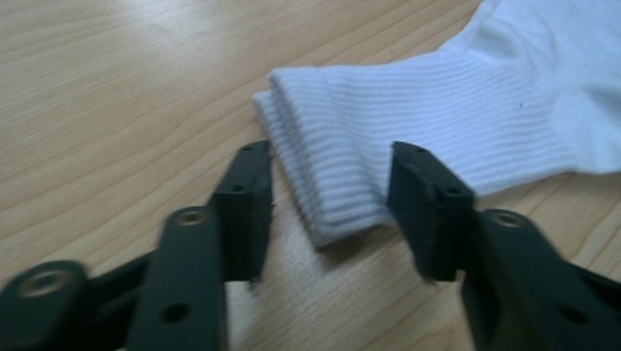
Point column 230, row 253 lies at roughly 0.076 m from the camera.
The estimated depth of point column 172, row 18 from the camera is 0.180 m.
The z-distance from the camera to point column 157, row 16 is 0.181 m.
The camera is separated from point column 548, row 24 by 0.171 m.
Of point column 577, row 116 and point column 318, row 180, nearest the camera position is point column 318, row 180.
In camera coordinates, point column 114, row 144 has a depth of 0.136 m.
The vector from point column 157, row 16 to point column 318, row 180 has a length of 0.153 m.
